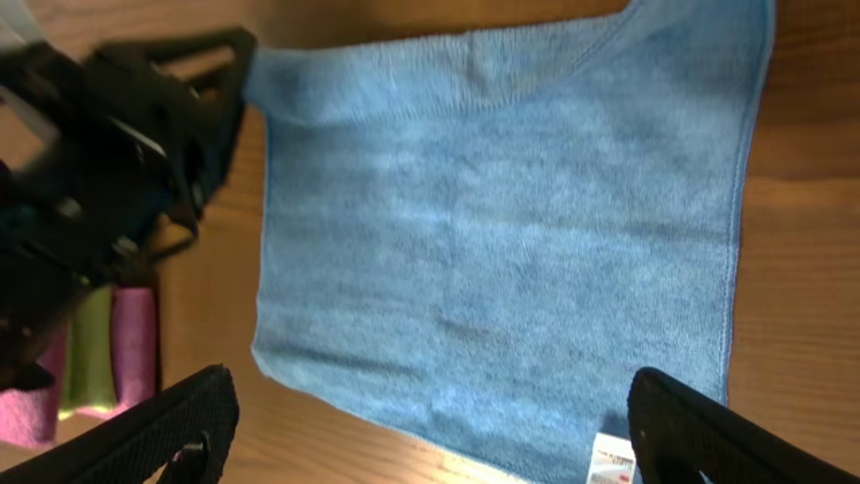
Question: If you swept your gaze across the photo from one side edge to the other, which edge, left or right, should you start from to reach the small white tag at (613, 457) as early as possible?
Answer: right

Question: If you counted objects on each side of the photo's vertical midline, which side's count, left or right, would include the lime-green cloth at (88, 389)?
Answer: left

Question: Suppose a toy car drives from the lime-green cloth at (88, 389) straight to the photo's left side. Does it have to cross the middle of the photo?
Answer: no

